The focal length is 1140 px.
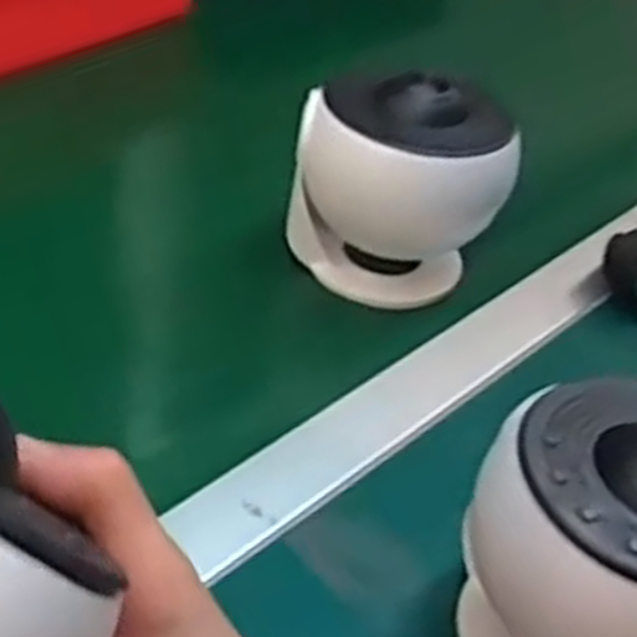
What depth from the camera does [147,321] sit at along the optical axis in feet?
3.930

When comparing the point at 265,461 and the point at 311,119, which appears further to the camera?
the point at 311,119

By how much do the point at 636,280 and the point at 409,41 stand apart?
578 millimetres

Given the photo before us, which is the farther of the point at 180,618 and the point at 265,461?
the point at 265,461

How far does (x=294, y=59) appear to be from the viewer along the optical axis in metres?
1.206

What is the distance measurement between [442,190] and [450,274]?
74 millimetres

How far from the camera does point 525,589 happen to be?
16.07 inches

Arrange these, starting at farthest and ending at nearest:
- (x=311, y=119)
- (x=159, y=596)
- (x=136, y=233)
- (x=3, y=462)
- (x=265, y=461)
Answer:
1. (x=136, y=233)
2. (x=311, y=119)
3. (x=265, y=461)
4. (x=159, y=596)
5. (x=3, y=462)

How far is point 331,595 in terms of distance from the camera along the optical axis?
47.1 centimetres

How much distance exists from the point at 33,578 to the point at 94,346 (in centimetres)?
100.9

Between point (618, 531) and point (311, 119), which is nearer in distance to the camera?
point (618, 531)

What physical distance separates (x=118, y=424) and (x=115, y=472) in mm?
1001

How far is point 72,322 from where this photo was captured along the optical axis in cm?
113.5

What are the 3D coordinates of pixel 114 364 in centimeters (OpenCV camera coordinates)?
(-21.7, 4.9, 119.9)

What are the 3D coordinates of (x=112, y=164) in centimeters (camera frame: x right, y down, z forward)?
(-19.5, -14.6, 107.5)

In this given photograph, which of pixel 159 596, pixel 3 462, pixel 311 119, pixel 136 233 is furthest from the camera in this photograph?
pixel 136 233

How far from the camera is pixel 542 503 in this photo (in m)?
0.391

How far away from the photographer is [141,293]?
1.177 metres

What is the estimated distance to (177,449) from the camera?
4.306 feet

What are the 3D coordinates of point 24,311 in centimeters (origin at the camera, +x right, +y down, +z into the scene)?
(-28.5, -0.7, 109.1)

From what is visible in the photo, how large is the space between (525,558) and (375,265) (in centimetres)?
29.4

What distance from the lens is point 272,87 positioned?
1209 mm

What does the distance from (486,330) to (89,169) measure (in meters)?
0.529
